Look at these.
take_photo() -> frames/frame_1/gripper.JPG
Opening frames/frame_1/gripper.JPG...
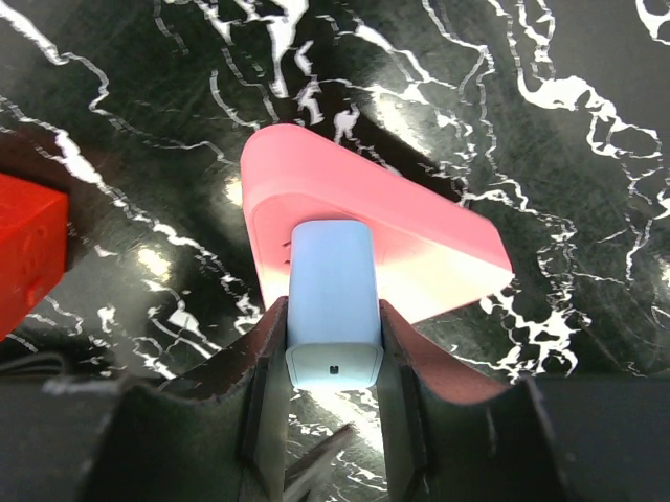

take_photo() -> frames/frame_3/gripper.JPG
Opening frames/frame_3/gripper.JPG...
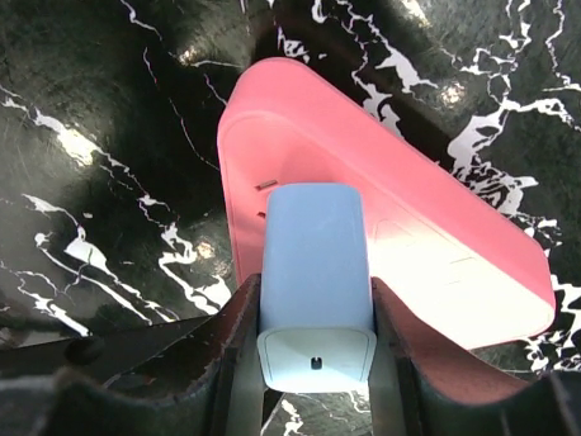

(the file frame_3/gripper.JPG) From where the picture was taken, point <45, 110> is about 19cm away.
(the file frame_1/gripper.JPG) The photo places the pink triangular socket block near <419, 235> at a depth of 16cm.
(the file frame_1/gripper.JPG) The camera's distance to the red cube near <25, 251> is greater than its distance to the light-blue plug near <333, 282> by 7cm.
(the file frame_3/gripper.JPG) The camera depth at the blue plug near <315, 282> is 12cm.
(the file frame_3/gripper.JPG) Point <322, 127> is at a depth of 14cm.
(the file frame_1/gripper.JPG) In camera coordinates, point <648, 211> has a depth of 23cm.
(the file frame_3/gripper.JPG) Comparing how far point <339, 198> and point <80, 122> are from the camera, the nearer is point <339, 198>.
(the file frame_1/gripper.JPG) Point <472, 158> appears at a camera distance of 21cm.
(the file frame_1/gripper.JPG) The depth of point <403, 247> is 16cm.
